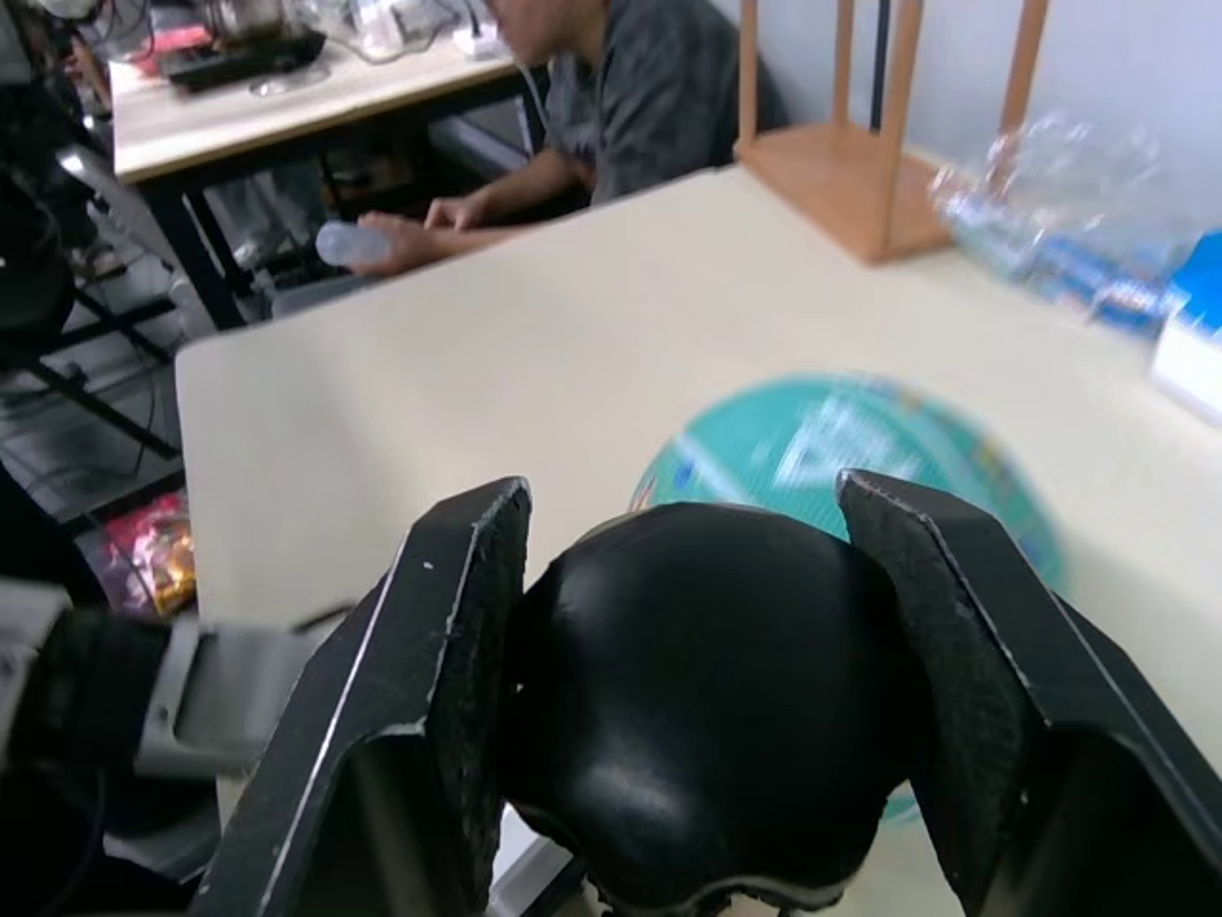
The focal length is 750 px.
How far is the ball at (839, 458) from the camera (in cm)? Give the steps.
True size ≈ 13.5 cm
Edges: (683, 429), (1038, 496)
Size in the image = √((1038 − 683)² + (496 − 429)²) = 361 px
Depth = focal length × true size / size in the image = 750 × 13.5 / 361 = 28.0 cm
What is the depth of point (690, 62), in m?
1.125
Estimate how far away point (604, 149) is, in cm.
115.4
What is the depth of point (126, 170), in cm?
123.5
